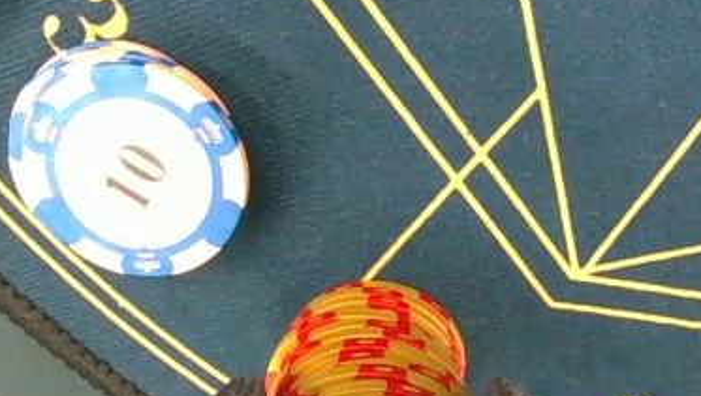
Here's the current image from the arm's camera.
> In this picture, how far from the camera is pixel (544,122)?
Approximately 158 mm
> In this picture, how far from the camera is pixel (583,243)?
Approximately 166 mm
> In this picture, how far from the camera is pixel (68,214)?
Approximately 152 mm
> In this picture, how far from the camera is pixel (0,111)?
Approximately 168 mm
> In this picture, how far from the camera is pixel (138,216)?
Approximately 151 mm
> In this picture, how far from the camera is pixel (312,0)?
Approximately 154 mm
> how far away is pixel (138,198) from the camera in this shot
Approximately 149 mm
